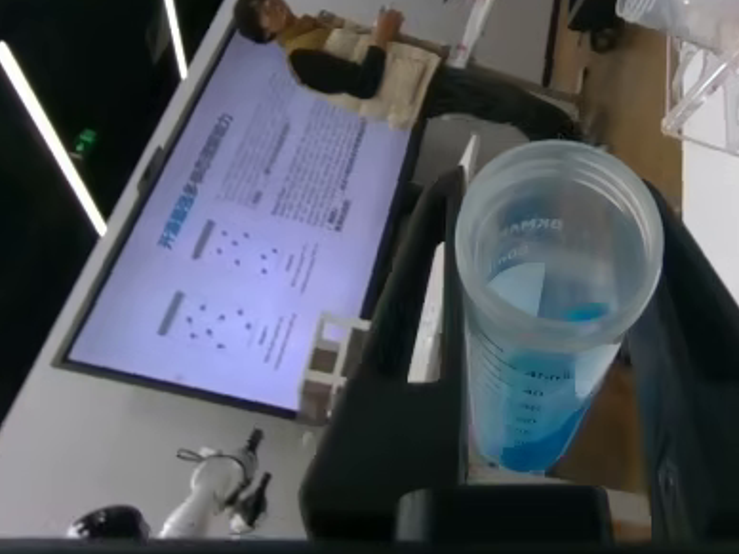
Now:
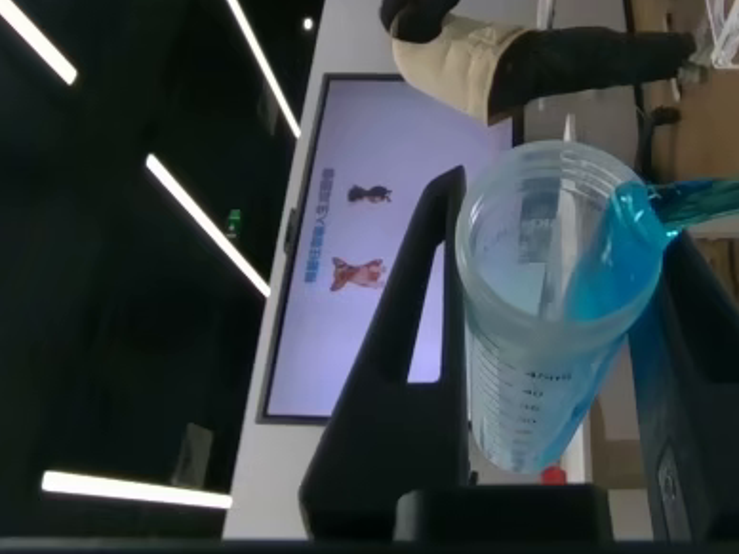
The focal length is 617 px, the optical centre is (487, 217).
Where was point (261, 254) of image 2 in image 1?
[105, 185]
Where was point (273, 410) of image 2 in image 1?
[75, 356]
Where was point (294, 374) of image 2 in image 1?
[111, 321]
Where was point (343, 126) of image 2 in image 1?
[238, 79]
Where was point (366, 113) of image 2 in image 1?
[267, 72]
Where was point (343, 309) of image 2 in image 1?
[186, 267]
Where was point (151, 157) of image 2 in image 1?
[2, 46]
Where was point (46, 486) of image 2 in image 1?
out of view
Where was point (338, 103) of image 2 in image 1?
[237, 57]
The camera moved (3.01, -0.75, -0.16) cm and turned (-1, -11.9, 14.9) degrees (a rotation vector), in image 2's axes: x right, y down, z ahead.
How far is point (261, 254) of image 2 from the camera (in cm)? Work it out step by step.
Match in image 1: (105, 185)
Lens distortion: small
Without the rotation = (105, 185) rotated by (1, 11.9, -14.9) degrees = (266, 252)
Shift in x = 266 - 261 = 5 px, too small to triangulate
Depth: about 444.6 cm
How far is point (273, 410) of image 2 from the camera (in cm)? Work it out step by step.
Match in image 1: (75, 356)
Lens distortion: small
Without the rotation = (75, 356) rotated by (1, 11.9, -14.9) degrees = (281, 407)
Shift in x = 281 - 273 = 8 px, too small to triangulate
Depth: about 273.6 cm
